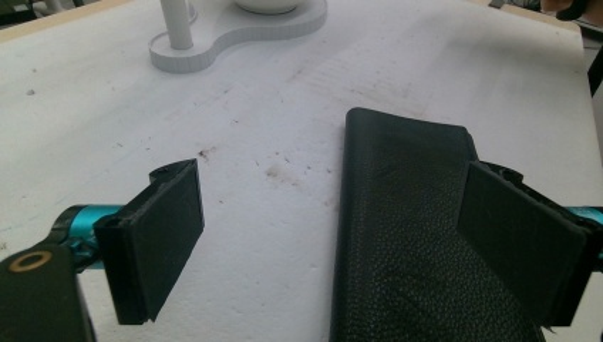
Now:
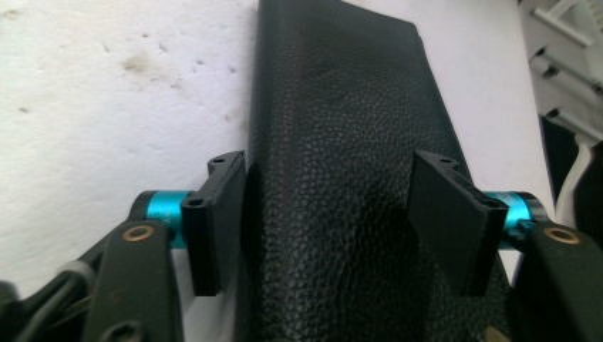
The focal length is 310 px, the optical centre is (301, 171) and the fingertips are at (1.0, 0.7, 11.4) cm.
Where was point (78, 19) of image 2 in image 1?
[243, 148]
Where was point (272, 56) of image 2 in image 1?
[353, 163]
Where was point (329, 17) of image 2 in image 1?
[394, 131]
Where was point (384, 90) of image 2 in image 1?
[434, 182]
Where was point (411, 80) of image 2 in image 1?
[459, 173]
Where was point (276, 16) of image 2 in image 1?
[356, 134]
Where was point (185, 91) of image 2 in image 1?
[300, 187]
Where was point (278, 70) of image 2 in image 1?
[356, 174]
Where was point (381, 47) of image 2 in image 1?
[435, 149]
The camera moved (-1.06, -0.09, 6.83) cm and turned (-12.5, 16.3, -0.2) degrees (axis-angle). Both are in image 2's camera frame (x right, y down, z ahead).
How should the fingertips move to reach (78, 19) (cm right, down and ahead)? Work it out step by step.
Match in image 1: (243, 148)
Lens distortion: small
Corrected for the turn = (243, 148) rotated by (12.5, -16.3, 0.2) degrees = (139, 71)
Shift in x = 139 - 78 = 61 px
Pixels from centre = 139 - 301 = -162 px
Depth = (focal length * move right - pixels from centre * move ahead) / shift = (310 * (-1.06) - (-162) * 6.83) / 61 = (-328.6 - (-1106.46)) / 61 = 777.86 / 61 = 12.8 cm
Right of the camera = (x - centre x) * depth / focal length = (78 - 301) * 12.8 / 310 = -9.2 cm
Down from the camera = (y - centre y) * depth / focal length = (19 - 171) * 12.8 / 310 = -6.3 cm
From the fingertips = (right, down, depth) - fingertips = (-9.2, -6.3, 12.8) - (1.0, 0.7, 11.4) = (-10.2, -7.0, 1.4) cm
Between the fingers? no
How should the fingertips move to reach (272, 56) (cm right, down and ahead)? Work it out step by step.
Match in image 1: (353, 163)
Lens distortion: small
Corrected for the turn = (353, 163) rotated by (12.5, -16.3, 0.2) degrees = (264, 94)
Shift in y = 94 - 56 = 38 px
Pixels from centre = 94 - 171 = -77 px
Depth = (focal length * move down - pixels from centre * move ahead) / shift = (310 * (-0.09) - (-77) * 6.83) / 38 = (-27.9 - (-525.91)) / 38 = 498.01 / 38 = 13.1 cm
Right of the camera = (x - centre x) * depth / focal length = (272 - 301) * 13.1 / 310 = -1.2 cm
Down from the camera = (y - centre y) * depth / focal length = (56 - 171) * 13.1 / 310 = -4.9 cm
From the fingertips = (right, down, depth) - fingertips = (-1.2, -4.9, 13.1) - (1.0, 0.7, 11.4) = (-2.2, -5.6, 1.7) cm
Between the fingers? no
